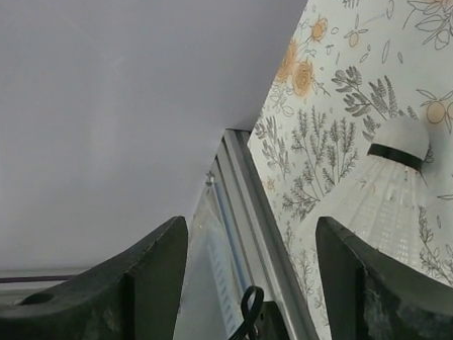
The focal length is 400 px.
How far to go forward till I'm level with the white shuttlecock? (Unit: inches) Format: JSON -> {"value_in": 1.0}
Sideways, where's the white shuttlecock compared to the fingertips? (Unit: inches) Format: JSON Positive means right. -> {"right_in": 2.3}
